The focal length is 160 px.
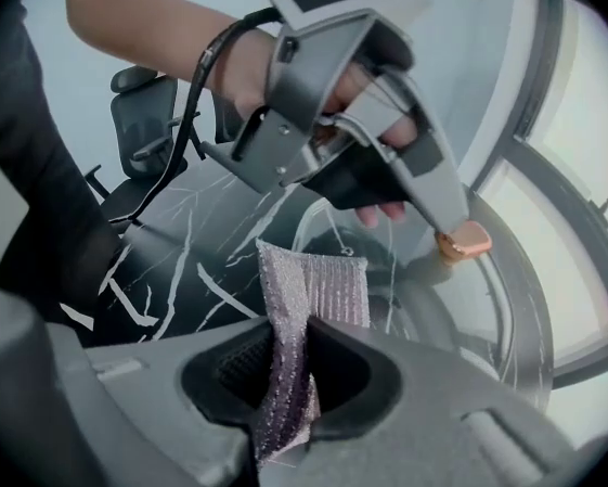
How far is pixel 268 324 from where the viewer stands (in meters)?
0.073

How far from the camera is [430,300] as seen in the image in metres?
0.144

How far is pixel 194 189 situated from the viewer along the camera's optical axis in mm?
223

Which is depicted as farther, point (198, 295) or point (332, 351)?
point (198, 295)

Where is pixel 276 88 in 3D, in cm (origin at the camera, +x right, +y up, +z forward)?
(-1.5, 9.1, 7.2)

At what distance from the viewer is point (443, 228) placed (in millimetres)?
107

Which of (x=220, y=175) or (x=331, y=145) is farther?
(x=220, y=175)

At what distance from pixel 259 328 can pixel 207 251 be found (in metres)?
0.128

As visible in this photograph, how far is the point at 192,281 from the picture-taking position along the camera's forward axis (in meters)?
0.138

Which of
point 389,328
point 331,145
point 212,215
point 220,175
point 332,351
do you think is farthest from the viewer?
point 220,175

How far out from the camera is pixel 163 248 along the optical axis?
154 millimetres

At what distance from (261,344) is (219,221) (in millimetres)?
165

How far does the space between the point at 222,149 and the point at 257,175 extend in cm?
3.5

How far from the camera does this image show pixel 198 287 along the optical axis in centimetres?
13.5

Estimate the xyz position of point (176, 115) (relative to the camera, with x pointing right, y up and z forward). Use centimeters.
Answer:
(-83.2, 82.6, 70.5)

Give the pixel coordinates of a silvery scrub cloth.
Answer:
[317,287]

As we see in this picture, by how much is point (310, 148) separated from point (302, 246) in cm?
10.1

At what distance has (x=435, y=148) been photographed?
0.074 m
